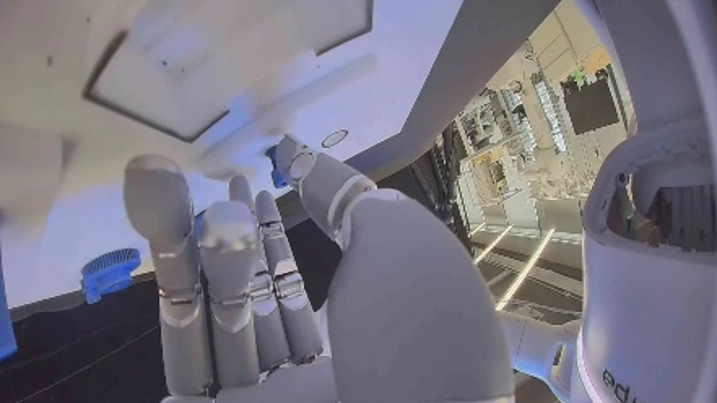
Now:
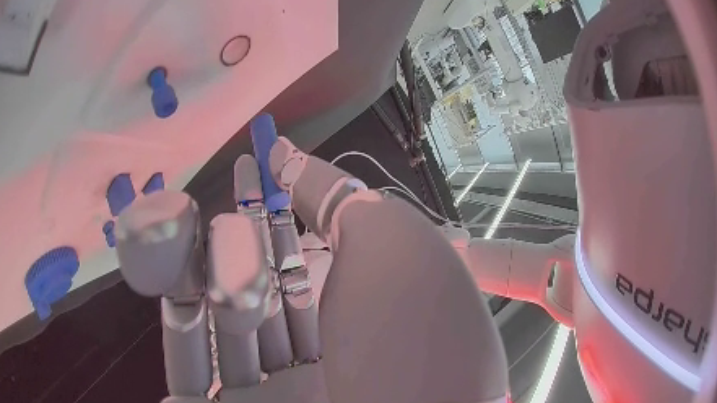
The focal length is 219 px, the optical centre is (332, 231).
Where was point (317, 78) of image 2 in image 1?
[378, 150]
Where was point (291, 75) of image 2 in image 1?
[361, 150]
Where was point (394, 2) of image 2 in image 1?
[454, 101]
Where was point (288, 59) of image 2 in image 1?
[364, 140]
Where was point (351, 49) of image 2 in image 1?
[411, 131]
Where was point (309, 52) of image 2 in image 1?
[380, 136]
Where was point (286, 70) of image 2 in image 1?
[359, 147]
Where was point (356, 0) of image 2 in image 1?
[427, 103]
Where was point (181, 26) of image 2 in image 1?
[306, 122]
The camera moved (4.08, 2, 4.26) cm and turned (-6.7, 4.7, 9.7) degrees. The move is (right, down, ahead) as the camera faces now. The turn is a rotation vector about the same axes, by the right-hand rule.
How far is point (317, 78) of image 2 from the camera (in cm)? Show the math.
In image 1: (378, 150)
Lens distortion: too large to triangulate
Depth by eye ≈ 25.4 cm
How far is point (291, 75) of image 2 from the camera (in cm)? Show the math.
In image 1: (361, 150)
Lens distortion: too large to triangulate
Depth by eye ≈ 20.7 cm
